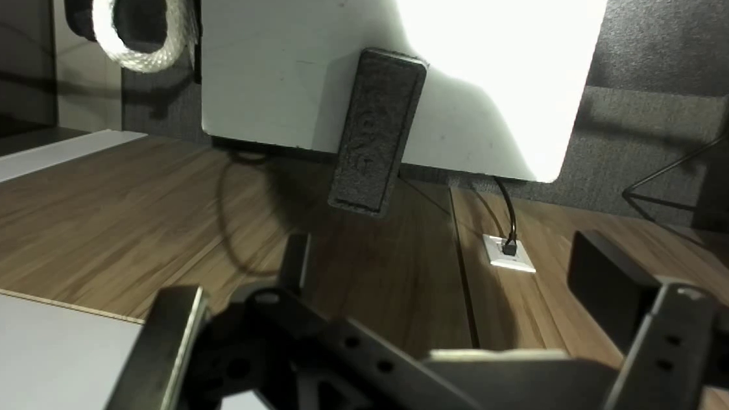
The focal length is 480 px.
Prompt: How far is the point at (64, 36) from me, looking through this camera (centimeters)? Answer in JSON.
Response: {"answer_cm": 133.6}

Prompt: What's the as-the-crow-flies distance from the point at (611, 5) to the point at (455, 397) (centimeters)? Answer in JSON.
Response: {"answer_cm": 41.4}

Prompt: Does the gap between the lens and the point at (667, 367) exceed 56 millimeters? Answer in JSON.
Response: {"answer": true}

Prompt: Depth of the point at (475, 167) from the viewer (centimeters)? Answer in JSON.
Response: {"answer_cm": 39.2}

